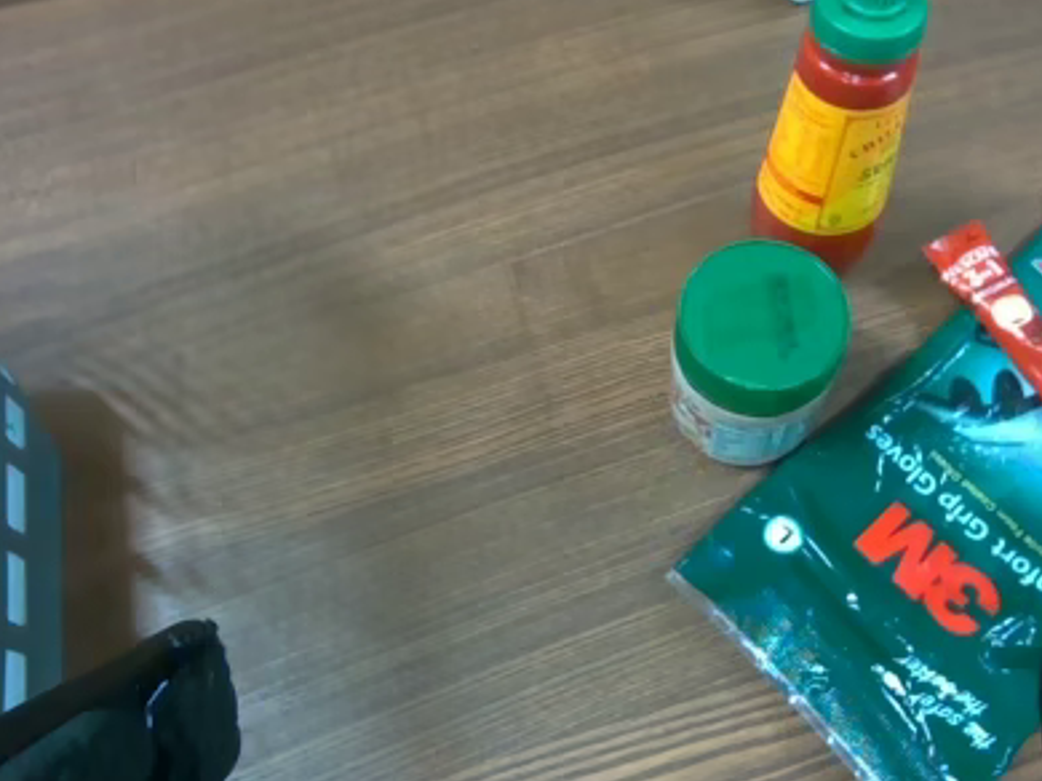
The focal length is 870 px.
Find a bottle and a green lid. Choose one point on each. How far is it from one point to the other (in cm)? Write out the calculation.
Bottle: pixel (824, 175), depth ≈ 35.7 cm
Green lid: pixel (765, 314), depth ≈ 32.6 cm
Offset in the image plane ≈ 6.5 cm
Depth offset = 35.7 - 32.6 = 3.1 cm
Distance = √(offset in the image plane² + depth offset²) = √(6.5² + 3.1²) = 7.2 cm
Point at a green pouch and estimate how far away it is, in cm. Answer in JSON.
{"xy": [931, 544], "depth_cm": 35.5}
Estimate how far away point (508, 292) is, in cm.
42.8
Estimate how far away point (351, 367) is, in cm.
41.0
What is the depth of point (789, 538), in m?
0.357
